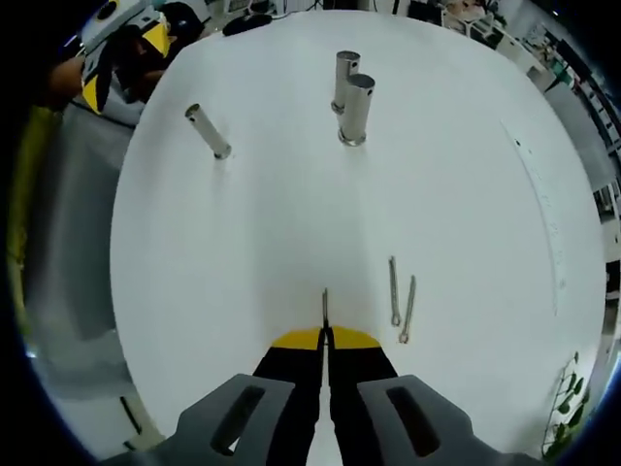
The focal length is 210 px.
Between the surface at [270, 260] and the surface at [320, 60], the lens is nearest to the surface at [270, 260].
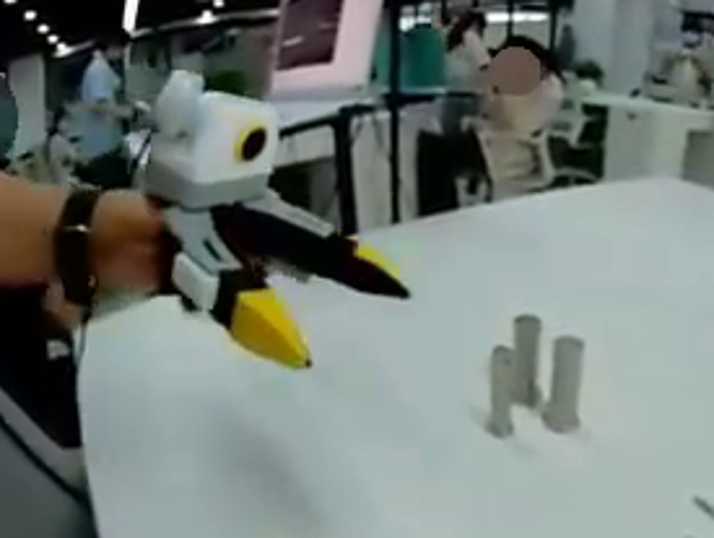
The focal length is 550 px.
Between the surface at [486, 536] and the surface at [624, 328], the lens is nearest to the surface at [486, 536].
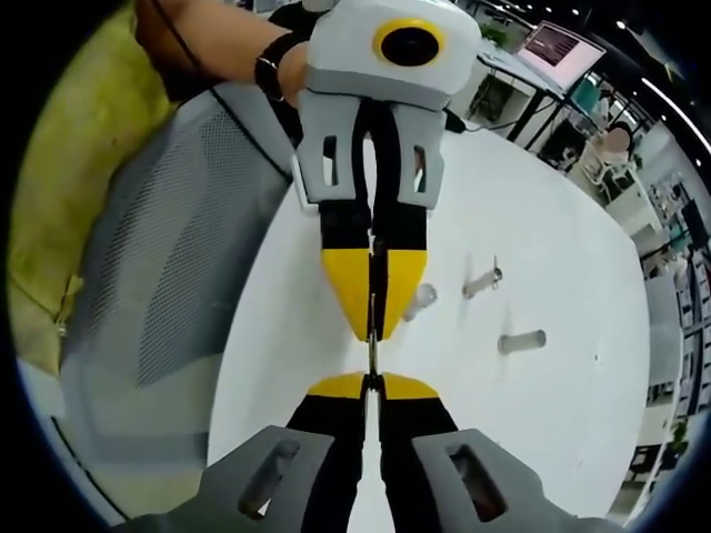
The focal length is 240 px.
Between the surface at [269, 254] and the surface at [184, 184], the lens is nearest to the surface at [184, 184].
